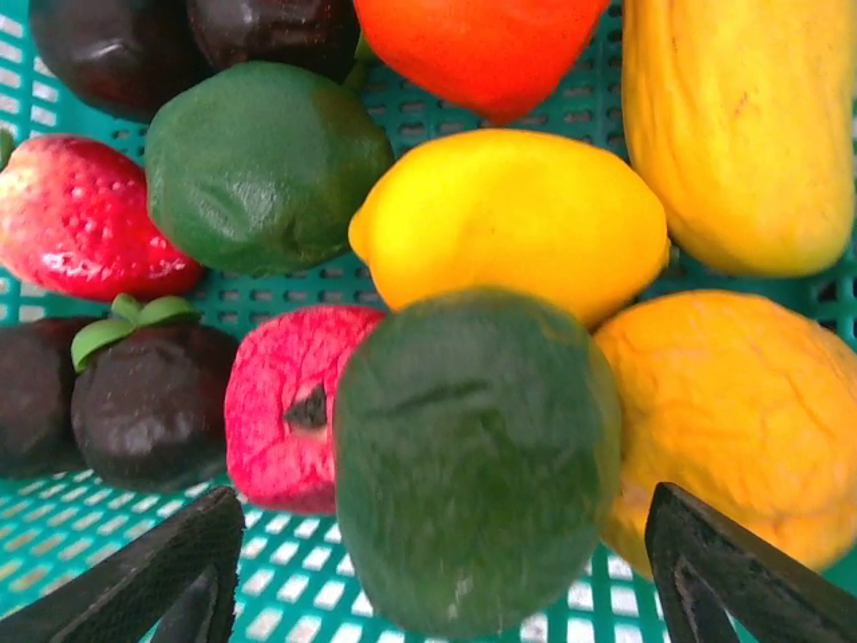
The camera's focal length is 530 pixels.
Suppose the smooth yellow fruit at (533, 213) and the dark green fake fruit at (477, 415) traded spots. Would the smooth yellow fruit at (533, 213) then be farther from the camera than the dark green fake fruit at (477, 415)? no
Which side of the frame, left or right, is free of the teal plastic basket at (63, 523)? right
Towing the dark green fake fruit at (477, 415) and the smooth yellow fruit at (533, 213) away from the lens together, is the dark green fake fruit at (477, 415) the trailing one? yes
